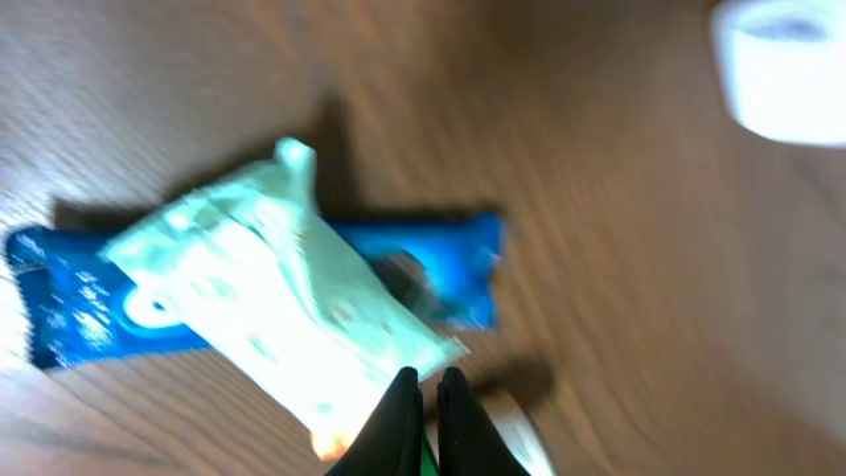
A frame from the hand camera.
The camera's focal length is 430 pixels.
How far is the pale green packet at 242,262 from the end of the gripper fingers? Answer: That's about 9.1 centimetres.
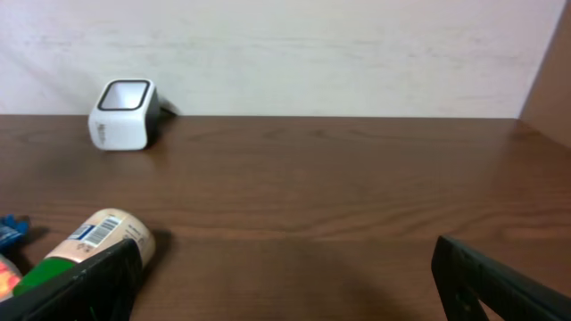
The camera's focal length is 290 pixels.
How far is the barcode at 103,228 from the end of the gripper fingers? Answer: That's about 20.5 centimetres.
